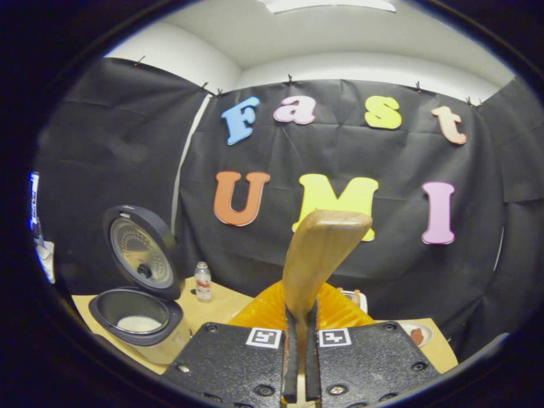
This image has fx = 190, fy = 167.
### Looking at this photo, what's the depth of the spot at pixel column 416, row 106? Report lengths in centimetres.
64.3 cm

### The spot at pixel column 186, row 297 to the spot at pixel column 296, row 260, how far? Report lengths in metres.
0.778 m

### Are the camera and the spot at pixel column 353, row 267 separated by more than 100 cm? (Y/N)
N

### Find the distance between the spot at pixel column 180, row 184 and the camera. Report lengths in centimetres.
104.3 cm

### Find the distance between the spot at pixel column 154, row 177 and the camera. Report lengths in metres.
0.846 m

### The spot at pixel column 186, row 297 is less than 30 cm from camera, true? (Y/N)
N

